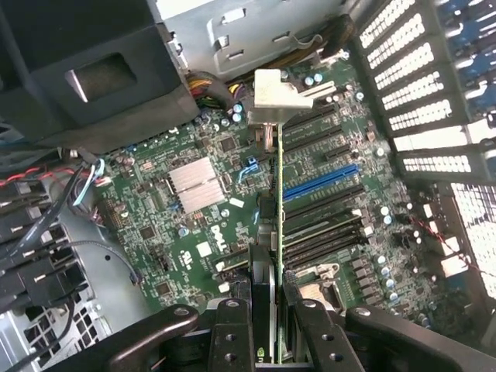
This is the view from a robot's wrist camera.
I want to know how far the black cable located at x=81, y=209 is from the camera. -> Roughly 291 mm from the viewpoint.
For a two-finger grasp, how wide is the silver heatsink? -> About 41 mm.
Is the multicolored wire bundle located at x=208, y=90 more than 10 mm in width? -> Yes
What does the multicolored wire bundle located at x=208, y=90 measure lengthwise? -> I make the multicolored wire bundle located at x=208, y=90 about 36 mm.
